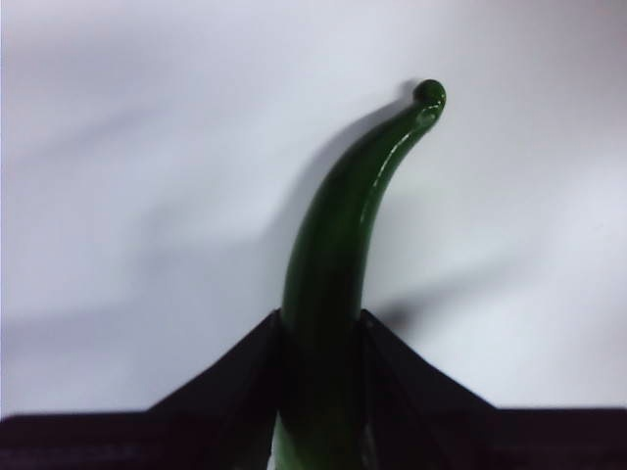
- less depth (the white table at (x=119, y=196) vs the surface at (x=575, y=350)): The white table at (x=119, y=196).
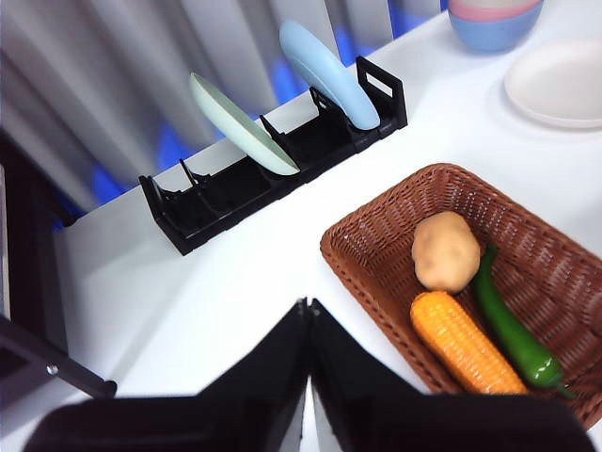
- less depth (the glossy green cucumber at (x=512, y=330) vs the surface at (x=466, y=59)): The glossy green cucumber at (x=512, y=330).
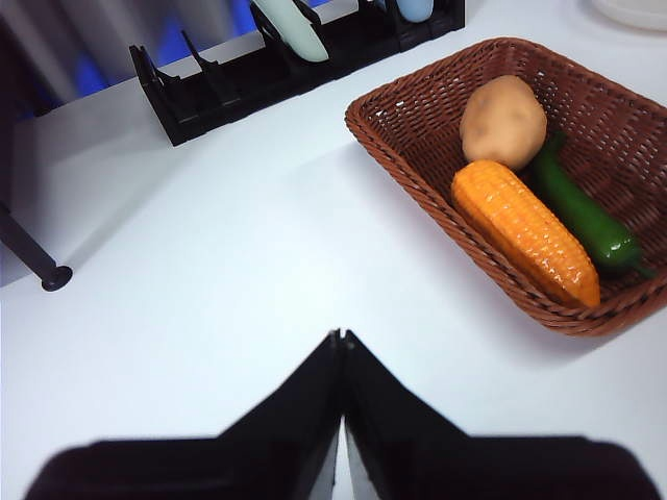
- less depth (the surface at (x=245, y=161) vs the basket at (x=417, y=188)): The basket at (x=417, y=188).
